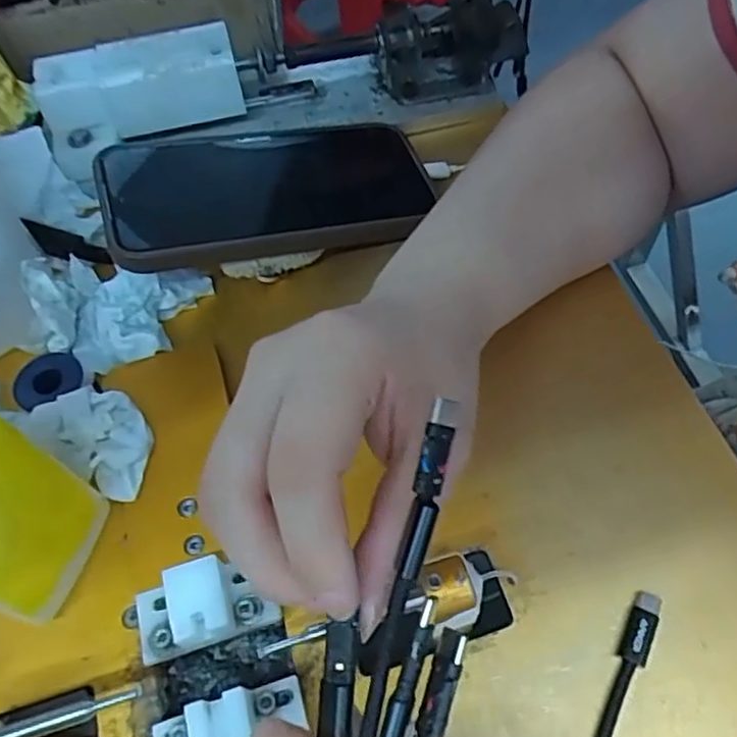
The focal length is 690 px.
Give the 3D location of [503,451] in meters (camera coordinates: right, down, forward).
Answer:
(0.057, 0.035, 0.291)

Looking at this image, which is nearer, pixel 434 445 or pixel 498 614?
pixel 434 445

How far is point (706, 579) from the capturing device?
0.261 m

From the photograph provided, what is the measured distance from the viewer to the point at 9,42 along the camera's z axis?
0.398 meters

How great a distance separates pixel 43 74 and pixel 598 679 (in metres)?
0.385

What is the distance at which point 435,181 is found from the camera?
36.4 centimetres

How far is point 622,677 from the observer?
244 mm

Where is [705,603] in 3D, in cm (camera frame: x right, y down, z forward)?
(12.6, 8.8, 25.7)

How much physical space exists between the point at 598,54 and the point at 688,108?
5.3 centimetres

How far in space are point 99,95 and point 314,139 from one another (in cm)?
11.1

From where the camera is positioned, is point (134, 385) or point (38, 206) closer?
point (134, 385)

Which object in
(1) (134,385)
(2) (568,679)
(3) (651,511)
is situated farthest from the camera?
(1) (134,385)

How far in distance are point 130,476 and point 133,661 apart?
0.069 meters

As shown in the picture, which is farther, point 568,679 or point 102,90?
point 102,90

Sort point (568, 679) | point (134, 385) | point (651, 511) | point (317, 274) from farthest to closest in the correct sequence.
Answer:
point (317, 274), point (134, 385), point (651, 511), point (568, 679)

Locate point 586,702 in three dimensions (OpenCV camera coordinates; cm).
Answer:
(7.7, 11.7, 24.2)

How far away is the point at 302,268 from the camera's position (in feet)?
1.125

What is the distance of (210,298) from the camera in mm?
343

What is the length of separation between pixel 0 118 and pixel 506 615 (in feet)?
1.212

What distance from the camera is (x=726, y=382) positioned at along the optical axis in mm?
431

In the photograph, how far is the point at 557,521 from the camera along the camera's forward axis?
277 mm

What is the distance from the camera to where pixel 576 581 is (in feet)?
0.867

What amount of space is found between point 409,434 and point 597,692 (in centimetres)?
13.0
